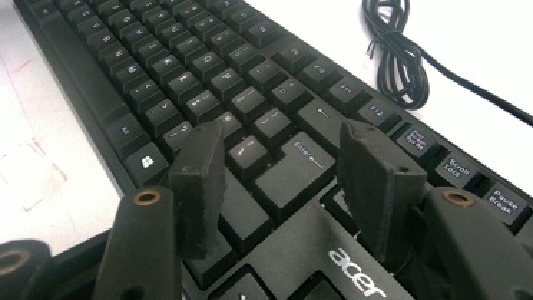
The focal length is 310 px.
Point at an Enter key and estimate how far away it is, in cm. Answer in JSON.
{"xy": [295, 171], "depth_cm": 13.4}
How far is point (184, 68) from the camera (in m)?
0.178
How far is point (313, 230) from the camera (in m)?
0.123
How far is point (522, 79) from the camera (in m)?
0.187
